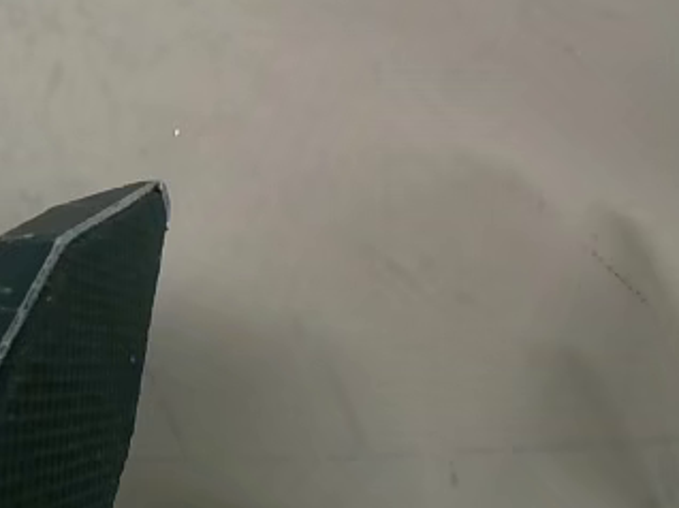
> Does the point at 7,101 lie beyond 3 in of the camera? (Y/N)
Y
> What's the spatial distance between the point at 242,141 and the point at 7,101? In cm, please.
Around 3.5 cm
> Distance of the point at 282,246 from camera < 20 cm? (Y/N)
Y
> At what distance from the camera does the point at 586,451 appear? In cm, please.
Around 10.5 cm
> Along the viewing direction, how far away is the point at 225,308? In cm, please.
Around 11.0 cm
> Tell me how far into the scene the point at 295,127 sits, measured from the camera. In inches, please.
Around 5.0 in
